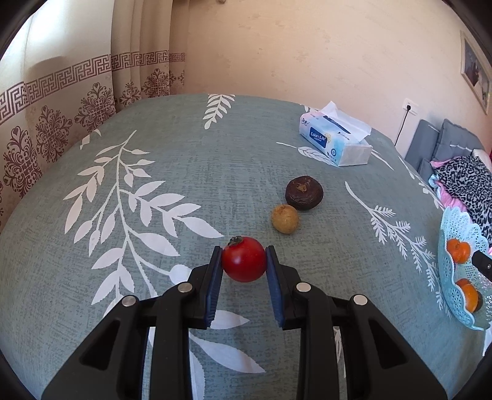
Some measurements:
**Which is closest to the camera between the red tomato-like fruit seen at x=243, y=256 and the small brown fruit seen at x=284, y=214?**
the red tomato-like fruit

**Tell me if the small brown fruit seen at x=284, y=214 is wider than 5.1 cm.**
nope

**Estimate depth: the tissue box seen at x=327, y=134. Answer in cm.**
about 28.1 cm

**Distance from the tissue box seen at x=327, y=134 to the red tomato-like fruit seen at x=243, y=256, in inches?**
about 10.5 in

